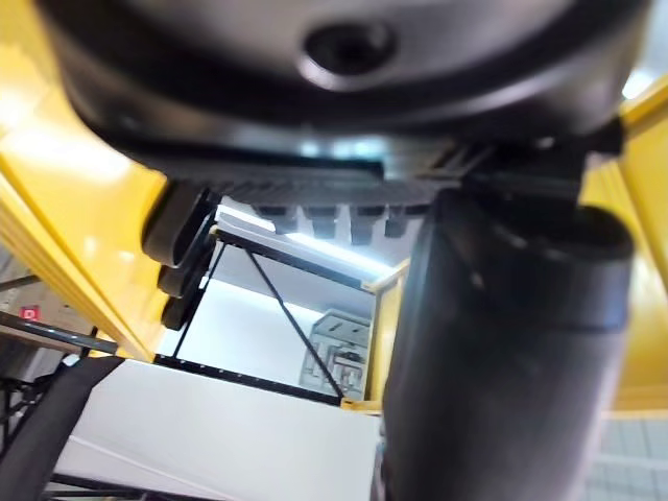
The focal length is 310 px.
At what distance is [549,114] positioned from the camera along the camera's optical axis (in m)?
0.05

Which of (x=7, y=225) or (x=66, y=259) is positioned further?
(x=66, y=259)

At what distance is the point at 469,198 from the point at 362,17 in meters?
0.03

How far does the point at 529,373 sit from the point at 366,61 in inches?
2.01

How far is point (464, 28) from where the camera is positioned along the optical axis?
0.04m

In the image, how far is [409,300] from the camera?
0.200ft

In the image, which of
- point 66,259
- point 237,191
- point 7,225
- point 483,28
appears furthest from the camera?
point 66,259

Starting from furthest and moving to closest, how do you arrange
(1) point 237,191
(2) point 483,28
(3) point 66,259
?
(3) point 66,259 → (1) point 237,191 → (2) point 483,28

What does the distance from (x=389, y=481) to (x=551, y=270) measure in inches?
1.97

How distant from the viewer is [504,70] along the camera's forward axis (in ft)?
0.14

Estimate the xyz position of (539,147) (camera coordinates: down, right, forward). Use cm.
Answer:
(-2.0, 3.2, 5.2)

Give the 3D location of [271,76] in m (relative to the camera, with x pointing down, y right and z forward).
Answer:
(-0.029, -0.012, 0.047)

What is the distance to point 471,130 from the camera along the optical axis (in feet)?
0.16

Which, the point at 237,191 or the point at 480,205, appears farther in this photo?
the point at 237,191

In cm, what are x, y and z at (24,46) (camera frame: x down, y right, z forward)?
(-13.5, -19.8, 18.1)

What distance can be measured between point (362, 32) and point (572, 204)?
4.2 centimetres

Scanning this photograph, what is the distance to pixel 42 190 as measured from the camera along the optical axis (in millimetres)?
243

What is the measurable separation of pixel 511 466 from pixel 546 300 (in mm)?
26

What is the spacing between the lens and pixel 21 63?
18.3cm

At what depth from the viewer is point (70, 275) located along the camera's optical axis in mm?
324

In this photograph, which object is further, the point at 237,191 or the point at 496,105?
the point at 237,191

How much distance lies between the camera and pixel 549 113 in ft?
0.16

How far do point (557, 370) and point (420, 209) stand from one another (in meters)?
0.06
